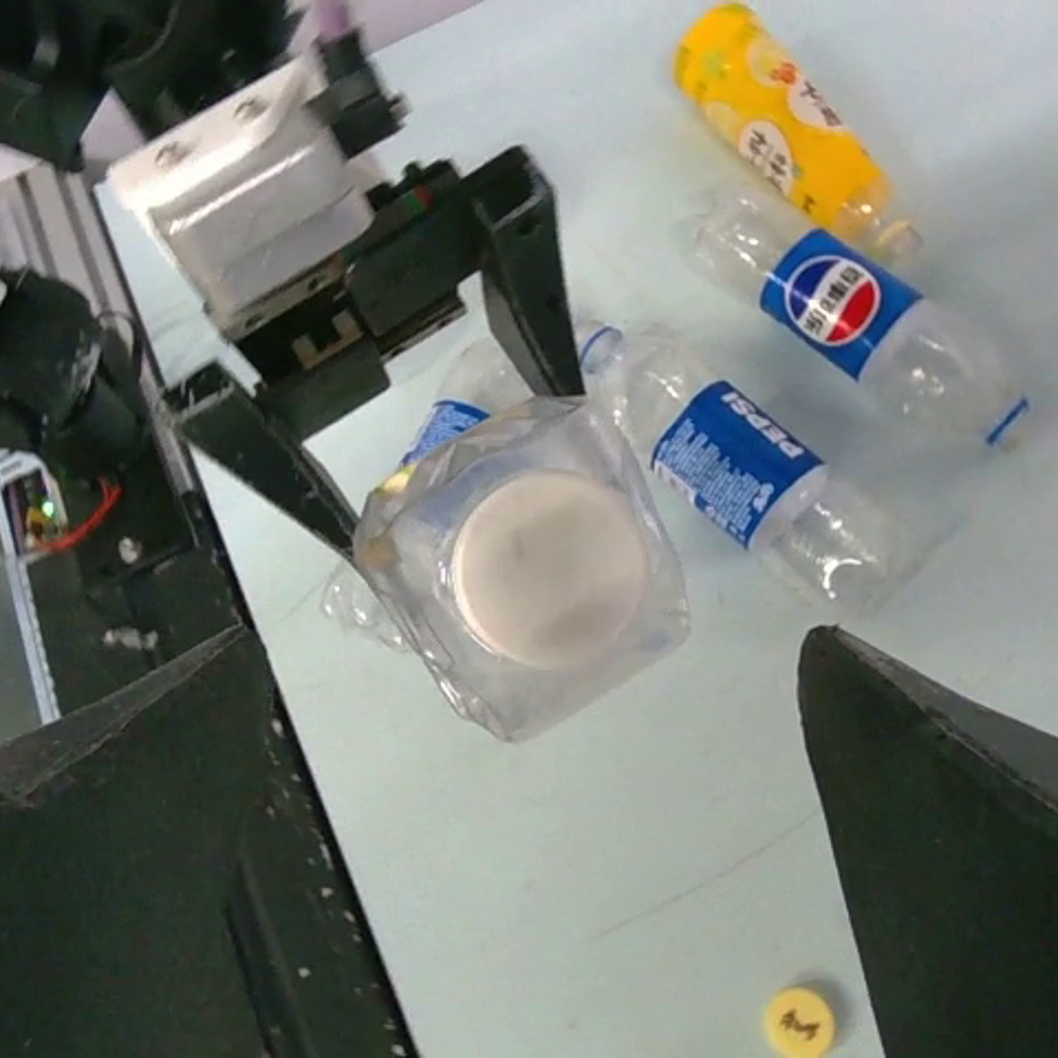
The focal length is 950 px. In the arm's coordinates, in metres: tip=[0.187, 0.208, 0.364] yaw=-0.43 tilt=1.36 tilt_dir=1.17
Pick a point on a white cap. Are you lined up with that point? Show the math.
White cap: pixel (549, 563)
Going straight down, the gripper lands at: (640, 897)
Gap right in the picture ≈ 0.000 m
Gap up in the picture ≈ 0.027 m
Picture right, in the arm's axes = (cos(yaw), sin(yaw)) = (cos(-0.43), sin(-0.43)) = (0.909, -0.417)
Picture up, in the arm's axes = (-sin(yaw), cos(yaw)) = (0.417, 0.909)
Move = gap right × picture right + gap up × picture up = 0.000 × (0.909, -0.417) + 0.027 × (0.417, 0.909) = (0.011, 0.025) m
Goal = tip + move = (0.187, 0.208) + (0.011, 0.025) = (0.198, 0.233) m
Length of the move = √(0.011² + 0.025²) = 0.027 m
Lined up (within 0.02 m)? 0.027 ≥ 0.02, so no
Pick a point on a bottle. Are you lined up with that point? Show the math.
Bottle: pixel (900, 342)
Going straight down, the gripper lands at: (640, 897)
Gap right in the picture ≈ 0.163 m
Gap up in the picture ≈ 0.280 m
Picture right, in the arm's axes = (cos(yaw), sin(yaw)) = (cos(-0.43), sin(-0.43)) = (0.909, -0.417)
Picture up, in the arm's axes = (-sin(yaw), cos(yaw)) = (0.417, 0.909)
Move = gap right × picture right + gap up × picture up = 0.163 × (0.909, -0.417) + 0.280 × (0.417, 0.909) = (0.265, 0.187) m
Goal = tip + move = (0.187, 0.208) + (0.265, 0.187) = (0.452, 0.395) m
Length of the move = √(0.265² + 0.187²) = 0.324 m
Lined up (within 0.02 m)? 0.324 ≥ 0.02, so no
